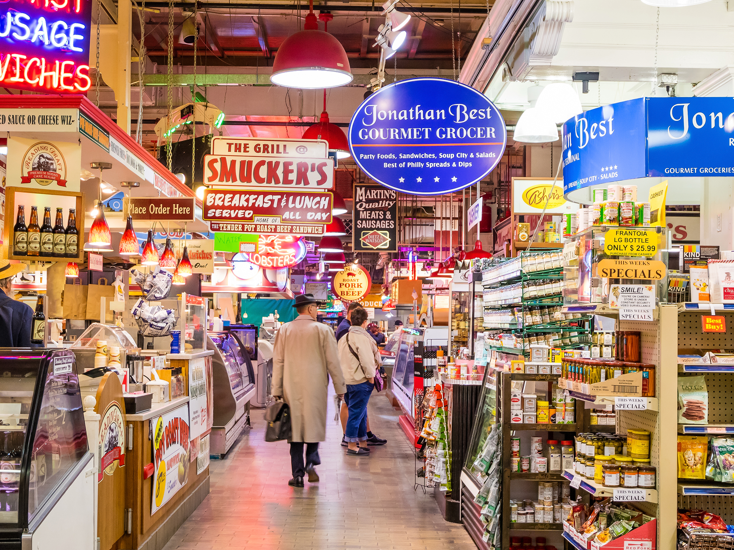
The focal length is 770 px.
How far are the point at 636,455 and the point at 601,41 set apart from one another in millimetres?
4559

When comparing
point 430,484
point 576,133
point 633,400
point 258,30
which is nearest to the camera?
point 633,400

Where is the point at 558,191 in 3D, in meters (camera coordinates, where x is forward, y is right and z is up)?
(9.09, 2.22, 0.97)

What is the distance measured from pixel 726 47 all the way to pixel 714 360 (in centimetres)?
443

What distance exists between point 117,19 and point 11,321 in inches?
201

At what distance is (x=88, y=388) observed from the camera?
4.70 m

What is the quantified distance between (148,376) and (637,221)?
3954 millimetres

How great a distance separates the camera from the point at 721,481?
13.4 ft

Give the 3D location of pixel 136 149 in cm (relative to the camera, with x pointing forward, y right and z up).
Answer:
(723, -219, 119)

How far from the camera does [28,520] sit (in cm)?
353

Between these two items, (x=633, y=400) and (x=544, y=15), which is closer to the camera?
(x=633, y=400)

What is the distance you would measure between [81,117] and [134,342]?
7.16ft

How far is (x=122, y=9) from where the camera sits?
8997 mm

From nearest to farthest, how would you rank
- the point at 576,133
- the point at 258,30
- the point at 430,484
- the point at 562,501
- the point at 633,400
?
the point at 633,400 → the point at 562,501 → the point at 576,133 → the point at 430,484 → the point at 258,30

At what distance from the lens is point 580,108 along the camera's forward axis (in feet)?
23.0

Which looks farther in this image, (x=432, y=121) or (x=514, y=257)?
(x=514, y=257)

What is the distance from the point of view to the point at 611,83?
902 cm

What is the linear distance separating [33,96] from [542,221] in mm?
5066

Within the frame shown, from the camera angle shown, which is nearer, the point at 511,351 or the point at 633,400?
the point at 633,400

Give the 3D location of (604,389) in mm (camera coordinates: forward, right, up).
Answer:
(4188, 1275, -618)

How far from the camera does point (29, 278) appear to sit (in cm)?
1111

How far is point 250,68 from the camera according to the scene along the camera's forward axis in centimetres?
1287

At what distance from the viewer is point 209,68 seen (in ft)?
42.2
